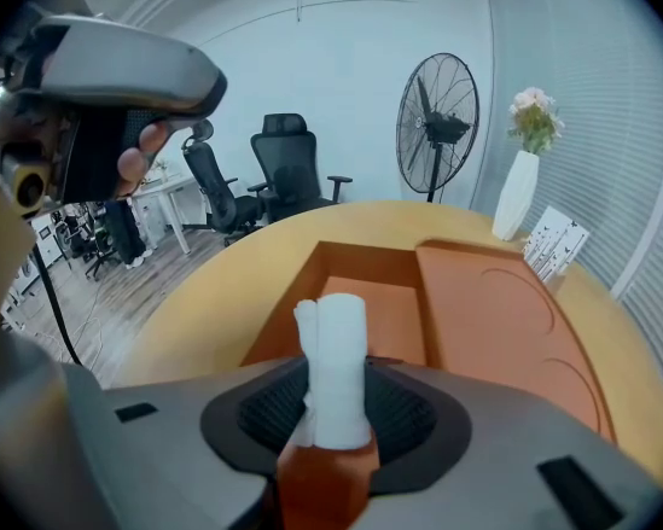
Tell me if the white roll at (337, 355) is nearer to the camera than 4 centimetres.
nope

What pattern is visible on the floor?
The floor has a wood-grain pattern with plank-like lines.

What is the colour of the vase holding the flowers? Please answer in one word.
White

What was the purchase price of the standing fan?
The photo cannot show that.

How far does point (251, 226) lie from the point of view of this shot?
It's 170.1 centimetres away.

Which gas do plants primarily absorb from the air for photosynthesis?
Carbon dioxide

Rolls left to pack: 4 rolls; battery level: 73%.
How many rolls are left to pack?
4 rolls

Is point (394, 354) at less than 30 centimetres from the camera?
yep

